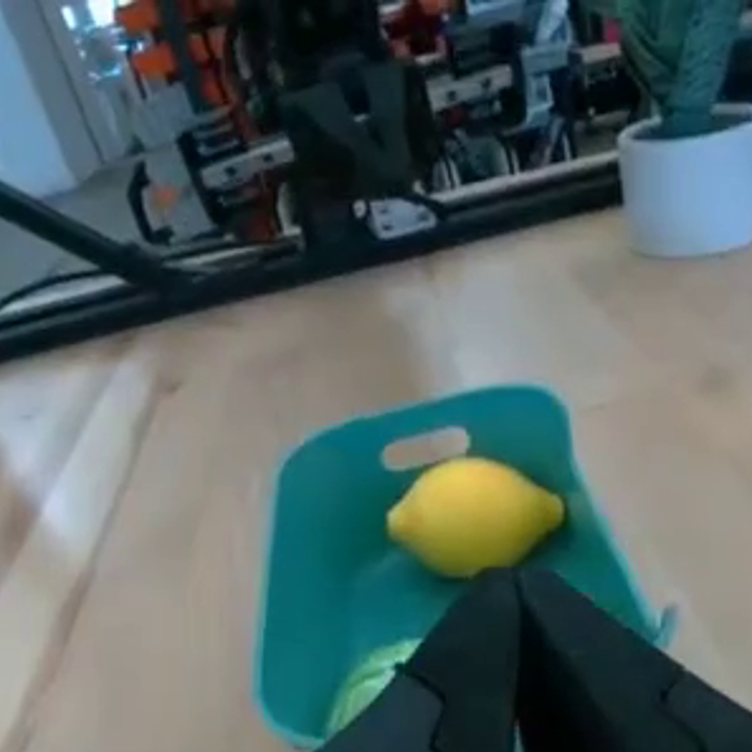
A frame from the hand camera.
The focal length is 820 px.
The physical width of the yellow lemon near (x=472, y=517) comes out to 0.045m.
